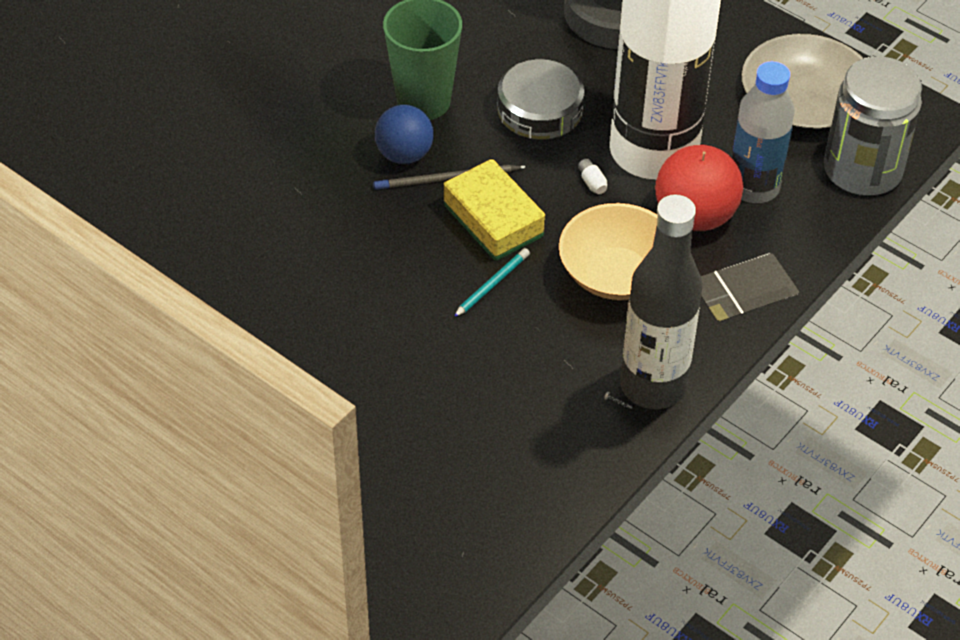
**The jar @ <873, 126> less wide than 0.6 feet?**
yes

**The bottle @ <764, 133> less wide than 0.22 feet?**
yes

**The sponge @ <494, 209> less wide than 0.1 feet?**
no

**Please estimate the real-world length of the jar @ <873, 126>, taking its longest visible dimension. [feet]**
around 0.4 feet

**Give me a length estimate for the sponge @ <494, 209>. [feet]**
around 0.3 feet

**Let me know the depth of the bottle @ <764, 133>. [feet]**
around 6.1 feet

